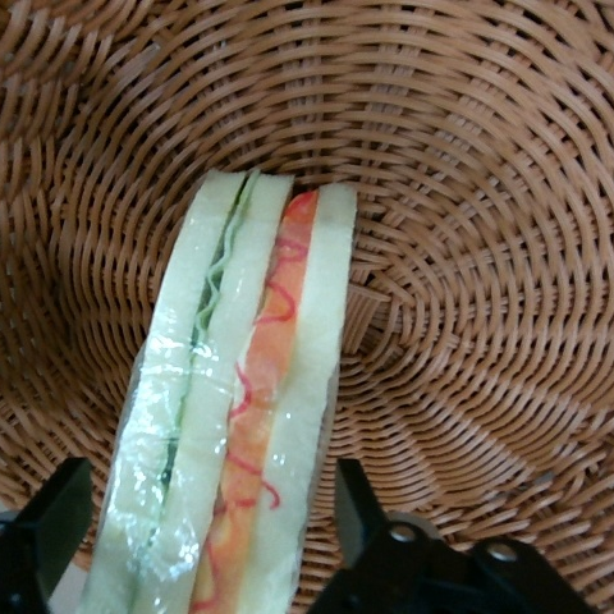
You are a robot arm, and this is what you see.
1. If the hand keeps moving straight where it points, how far until the fingertips are level with the reddish-brown wicker basket at [480, 256], in centimeters?
0.9
2. Tell me the sideways offset of the sandwich at [238, 385] relative to the end effector. I need it in centimeters. Positive means right.
+0.8
3. What move in the plane normal to the approach direction makes the tool tip face the reddish-brown wicker basket at [480, 256] head-on, in centimeters? Use signs: + is right and down.
(+8.6, -7.0)
4. Would the jaws have to travel up or down in the wrist-cam image to be aimed directly at the sandwich at [238, 385]?
up
